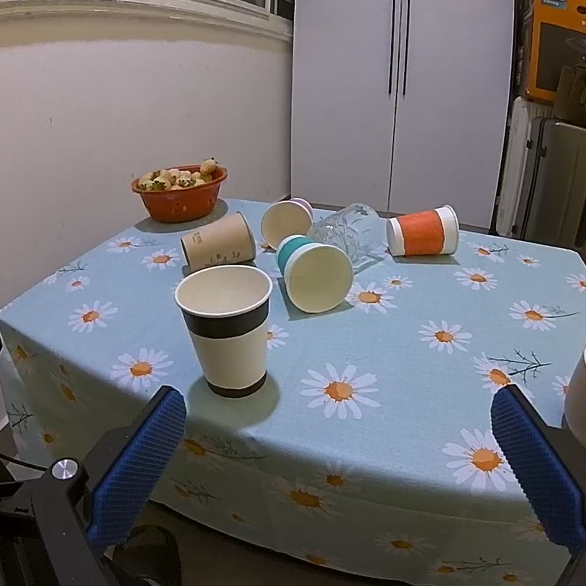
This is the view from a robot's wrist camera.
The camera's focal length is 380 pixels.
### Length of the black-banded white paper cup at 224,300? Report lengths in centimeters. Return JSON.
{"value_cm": 10.6}

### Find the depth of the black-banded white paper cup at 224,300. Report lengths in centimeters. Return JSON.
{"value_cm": 29.5}

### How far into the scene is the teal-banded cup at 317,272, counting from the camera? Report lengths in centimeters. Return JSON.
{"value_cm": 39.7}

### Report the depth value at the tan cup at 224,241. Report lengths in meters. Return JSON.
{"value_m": 0.469}

